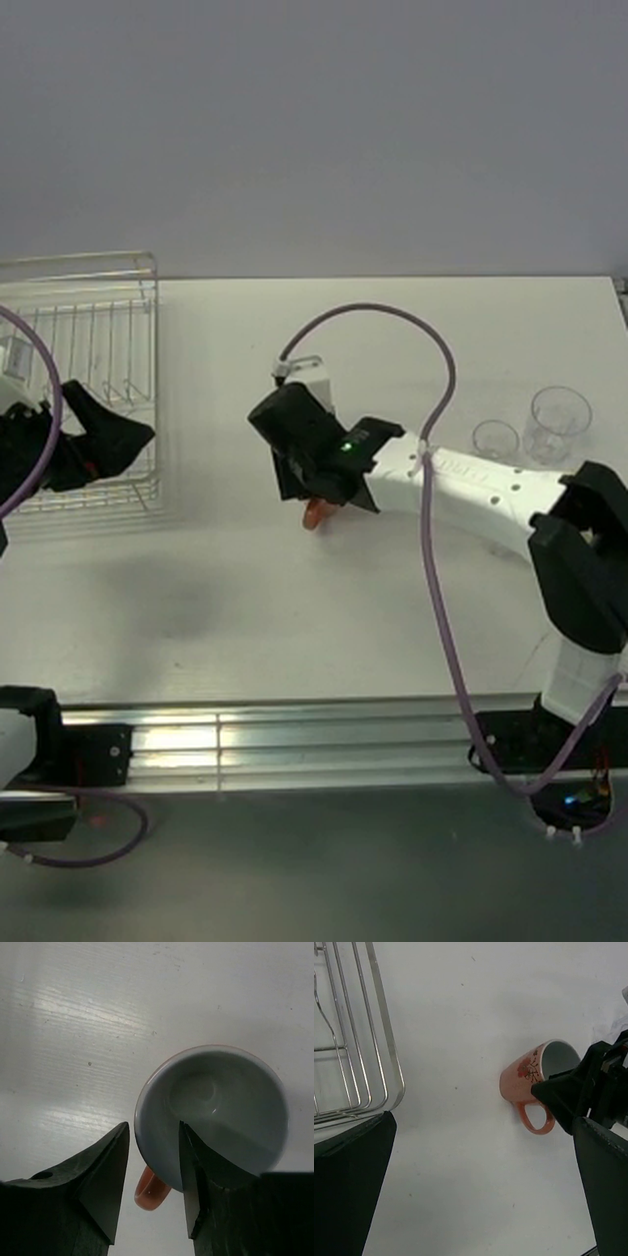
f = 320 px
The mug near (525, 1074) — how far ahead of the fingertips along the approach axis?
approx. 7.2 inches

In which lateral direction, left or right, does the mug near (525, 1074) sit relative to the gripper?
right

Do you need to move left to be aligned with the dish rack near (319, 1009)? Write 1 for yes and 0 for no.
1

